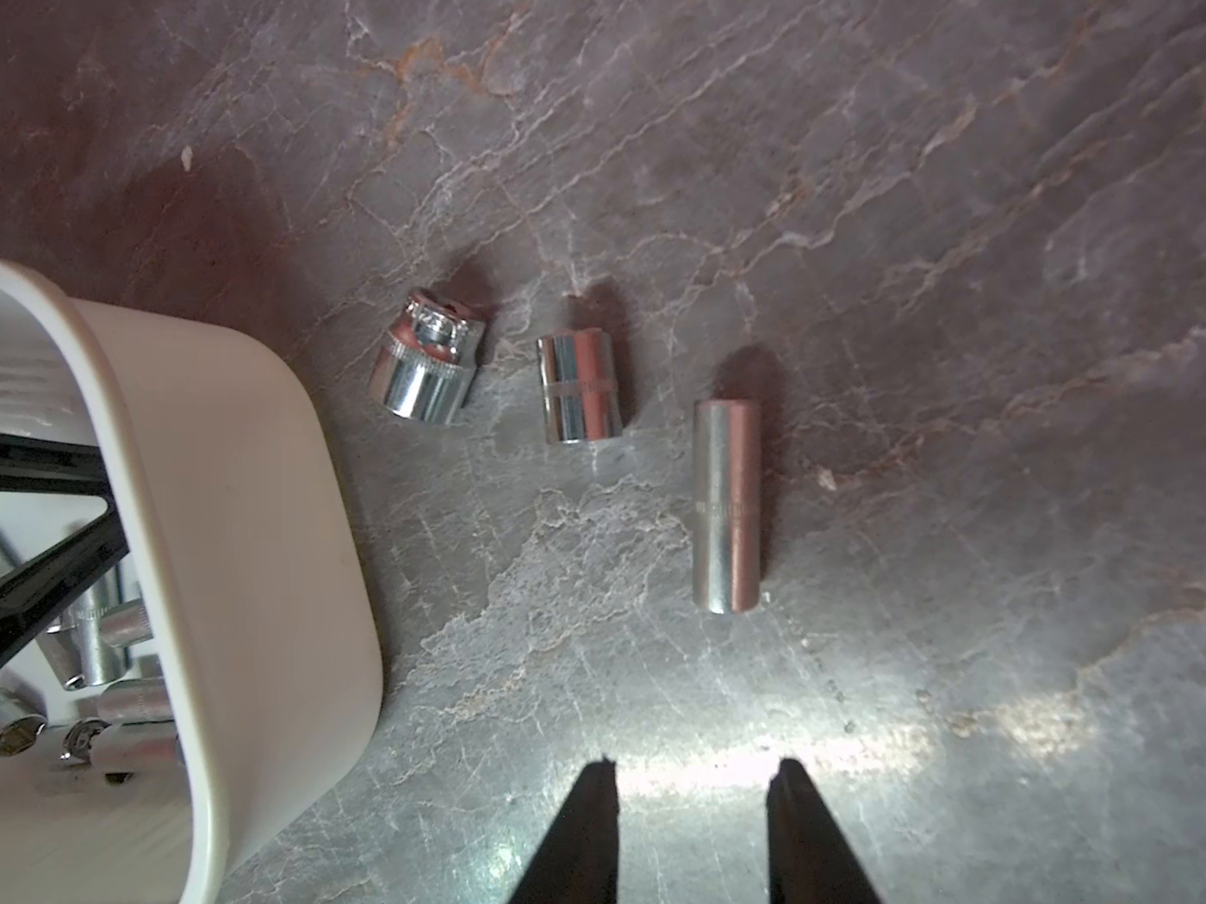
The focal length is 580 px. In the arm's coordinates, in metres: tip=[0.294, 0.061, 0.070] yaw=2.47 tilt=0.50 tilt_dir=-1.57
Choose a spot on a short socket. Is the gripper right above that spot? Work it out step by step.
Short socket: at (427, 346)
Going straight down, the gripper lands at: (762, 657)
Offset right in the picture: about -0.085 m
Offset up in the picture: about 0.075 m
Picture right, in the arm's axes = (cos(yaw), sin(yaw)) = (cos(2.47), sin(2.47)) = (-0.783, 0.622)
Picture up, in the arm's axes = (-sin(yaw), cos(yaw)) = (-0.622, -0.783)
Move = offset right * picture right + offset up * picture up = -0.085 * (-0.783, 0.622) + 0.075 * (-0.622, -0.783) = (0.020, -0.112) m
New position = tip + move = (0.294, 0.061) + (0.020, -0.112) = (0.314, -0.051) m
Distance to move = sqrt(0.020^2 + (-0.112)^2) = 0.114 m
Lined up (within 0.02 m)? 0.114 >= 0.02, so no
